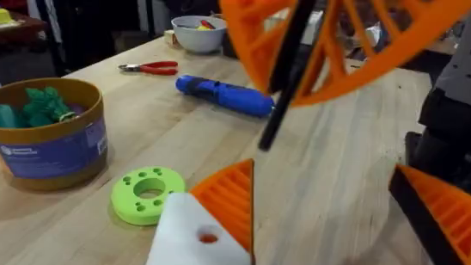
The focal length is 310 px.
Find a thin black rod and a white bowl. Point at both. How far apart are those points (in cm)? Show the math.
Thin black rod: at (275, 122), depth ≈ 12.7 cm
White bowl: at (199, 30), depth ≈ 78.3 cm
Offset in the image plane ≈ 33.1 cm
Depth offset = 78.3 − 12.7 = 65.6 cm
Distance = √(offset in the image plane² + depth offset²) = √(33.1² + 65.6²) = 73.5 cm
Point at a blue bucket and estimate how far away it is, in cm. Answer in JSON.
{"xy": [45, 138], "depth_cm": 34.0}
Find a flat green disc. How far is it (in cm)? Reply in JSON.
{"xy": [148, 194], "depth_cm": 39.8}
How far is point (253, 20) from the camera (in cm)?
11.7
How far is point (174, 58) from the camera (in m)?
0.814
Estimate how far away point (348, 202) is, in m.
0.419
